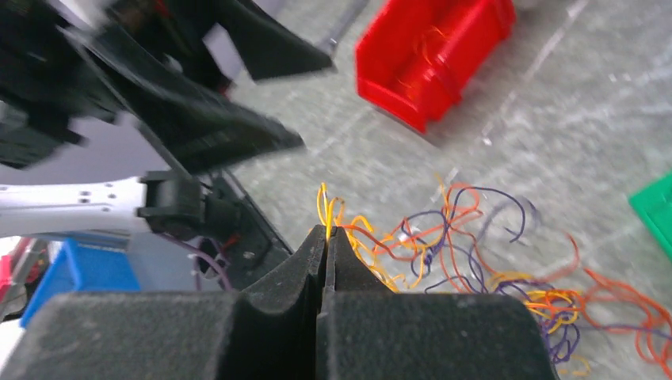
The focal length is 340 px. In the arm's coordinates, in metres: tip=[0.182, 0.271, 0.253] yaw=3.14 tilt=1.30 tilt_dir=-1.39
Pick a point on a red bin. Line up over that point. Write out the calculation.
Red bin: pixel (430, 39)
Going straight down, the gripper lands at: (478, 282)
Gap right in the image ≈ -0.014 m
Gap up in the image ≈ 0.311 m
Image right, in the arm's axes = (cos(yaw), sin(yaw)) = (cos(3.14), sin(3.14)) = (-1.000, 0.002)
Image up, in the arm's axes = (-sin(yaw), cos(yaw)) = (-0.002, -1.000)
Move = gap right × image right + gap up × image up = -0.014 × (-1.000, 0.002) + 0.311 × (-0.002, -1.000) = (0.013, -0.311) m
New position = tip + move = (0.182, 0.271) + (0.013, -0.311) = (0.195, -0.040) m
Length of the move = √(0.013² + (-0.311)²) = 0.311 m
Lined up to begin with (within 0.02 m)? 0.311 ≥ 0.02, so no
